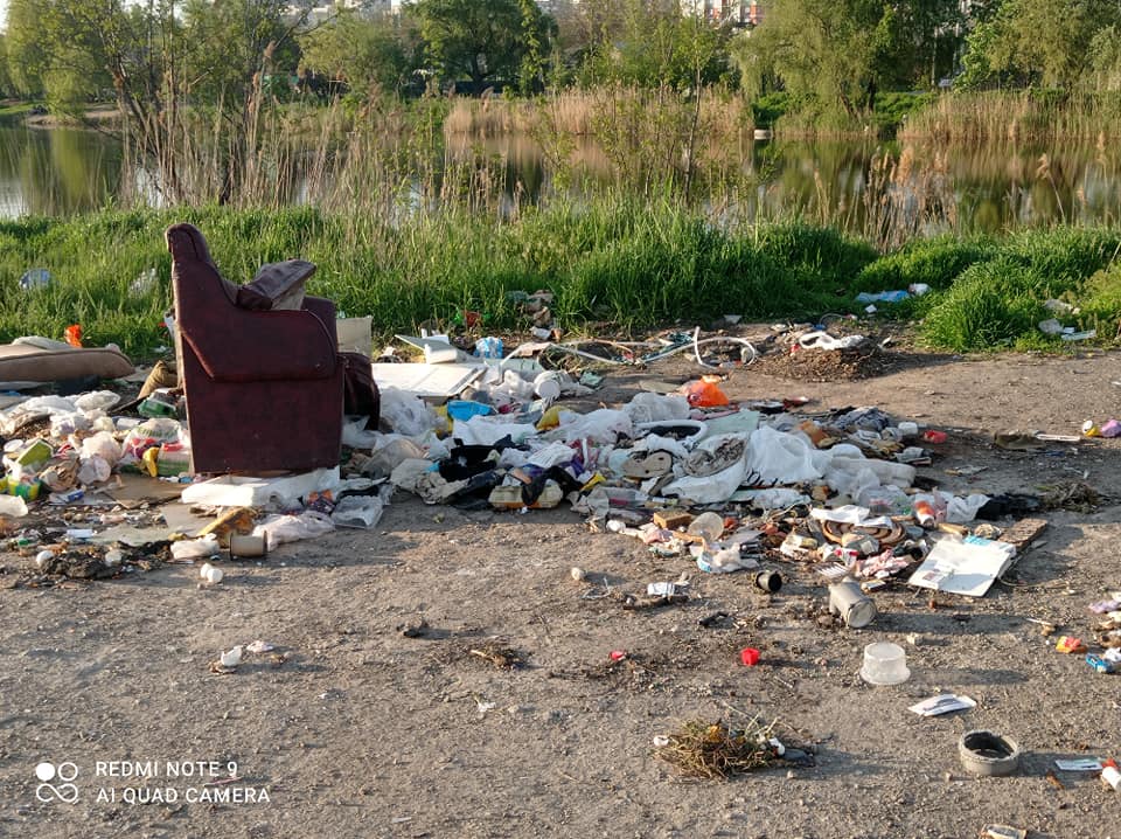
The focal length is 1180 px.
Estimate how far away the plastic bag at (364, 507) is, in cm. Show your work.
Edges: (330, 517), (388, 503)
Physical size ~ 24.5 cm
Apparent size = sqrt((388 - 330)**2 + (517 - 503)**2) = 60 px
Depth = focal length * physical size / apparent size = 1180 * 24.5 / 60 = 481.8 cm
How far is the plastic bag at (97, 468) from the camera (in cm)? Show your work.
Edges: (78, 470), (112, 470)
Physical size ~ 14.8 cm
Apparent size = 112 - 78 = 34 px
Depth = focal length * physical size / apparent size = 1180 * 14.8 / 34 = 513.6 cm
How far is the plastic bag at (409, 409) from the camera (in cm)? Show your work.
Edges: (380, 415), (437, 415)
Physical size ~ 28.3 cm
Apparent size = 437 - 380 = 57 px
Depth = focal length * physical size / apparent size = 1180 * 28.3 / 57 = 585.9 cm
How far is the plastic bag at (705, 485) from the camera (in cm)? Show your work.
Edges: (661, 494), (746, 466)
Physical size ~ 36.5 cm
Apparent size = sqrt((746 - 661)**2 + (494 - 466)**2) = 89 px
Depth = focal length * physical size / apparent size = 1180 * 36.5 / 89 = 483.9 cm
